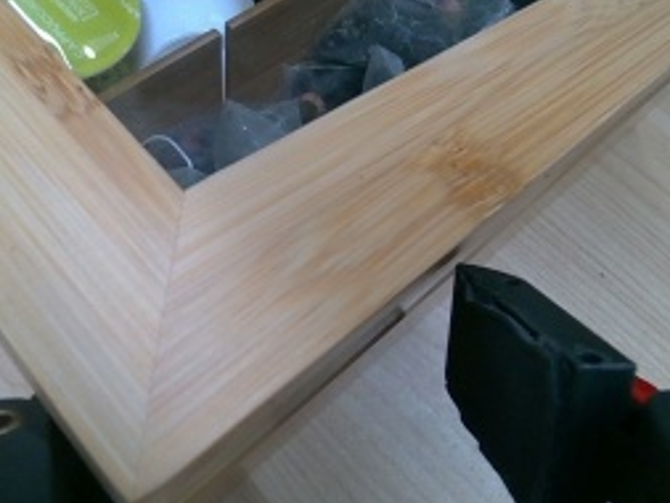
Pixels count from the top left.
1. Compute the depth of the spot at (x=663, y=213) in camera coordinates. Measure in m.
0.232m
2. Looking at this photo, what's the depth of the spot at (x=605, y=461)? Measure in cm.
7.6cm
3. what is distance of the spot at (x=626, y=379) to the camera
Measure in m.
0.073m
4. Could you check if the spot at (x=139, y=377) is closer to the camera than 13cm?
Yes
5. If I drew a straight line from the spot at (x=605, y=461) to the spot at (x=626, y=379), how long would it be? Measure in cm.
1.2cm
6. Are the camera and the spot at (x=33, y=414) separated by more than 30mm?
Yes
